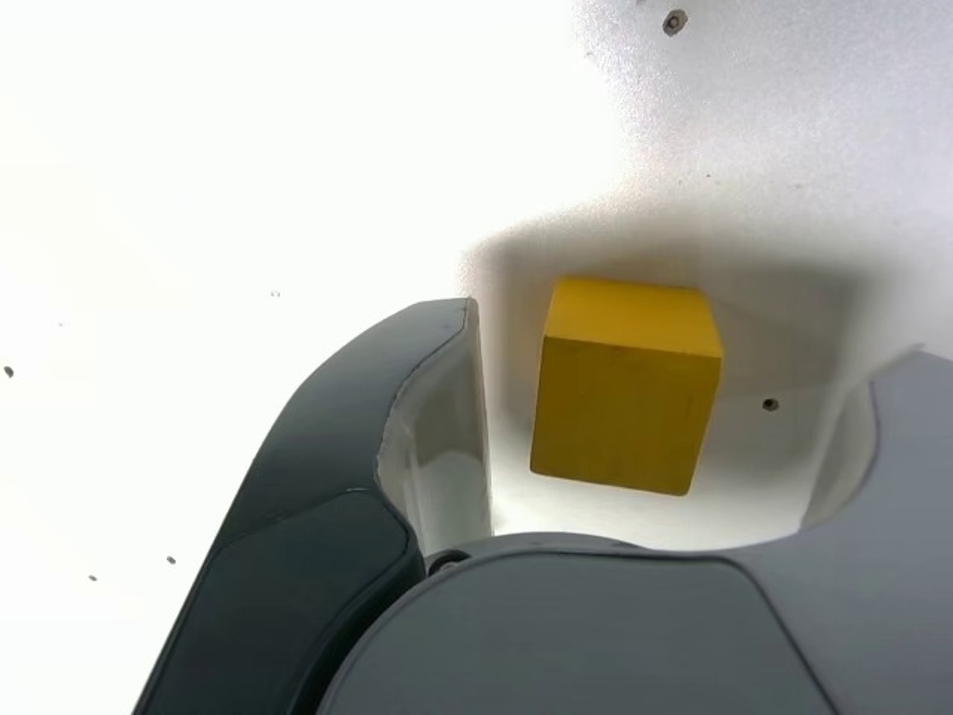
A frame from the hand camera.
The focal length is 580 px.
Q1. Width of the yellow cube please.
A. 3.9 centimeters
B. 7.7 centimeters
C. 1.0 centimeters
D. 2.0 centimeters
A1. A

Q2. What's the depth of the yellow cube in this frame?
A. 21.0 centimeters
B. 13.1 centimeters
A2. B

